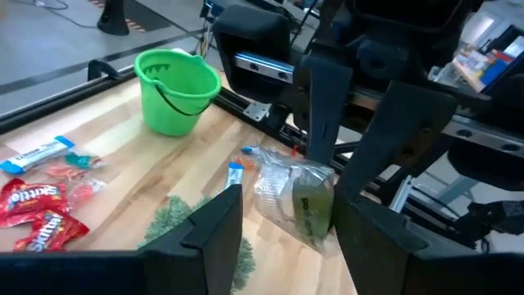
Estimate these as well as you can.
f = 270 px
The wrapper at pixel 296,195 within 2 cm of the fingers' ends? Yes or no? yes
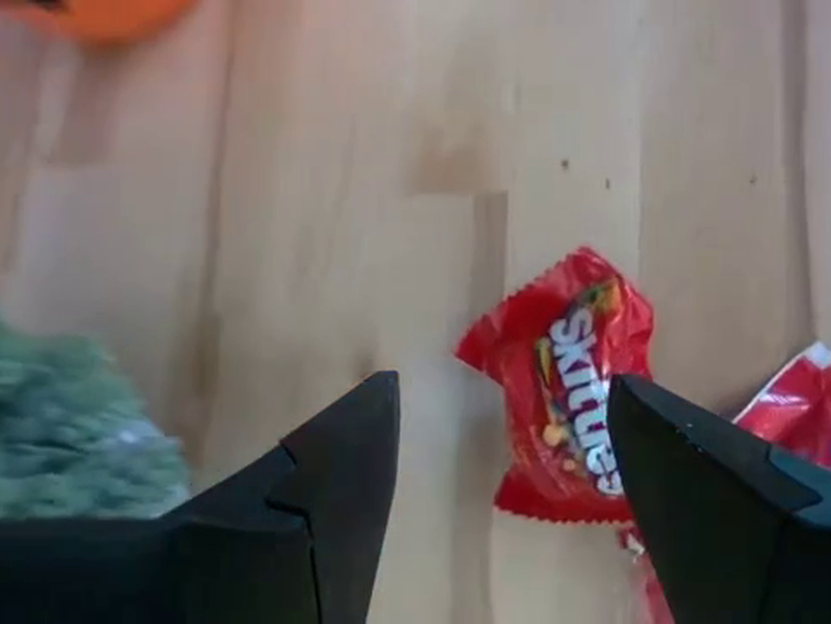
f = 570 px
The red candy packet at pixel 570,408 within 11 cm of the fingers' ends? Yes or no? yes
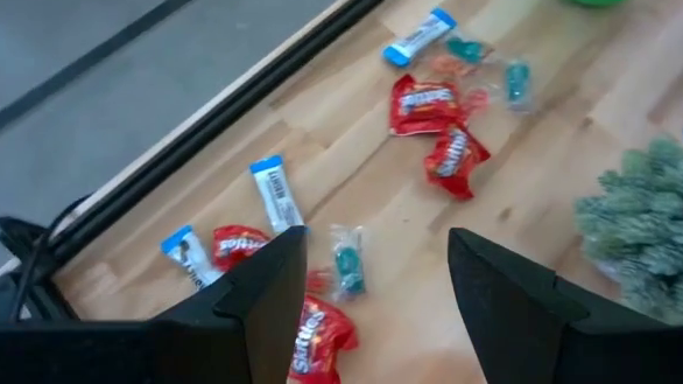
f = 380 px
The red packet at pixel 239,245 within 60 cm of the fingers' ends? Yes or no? yes
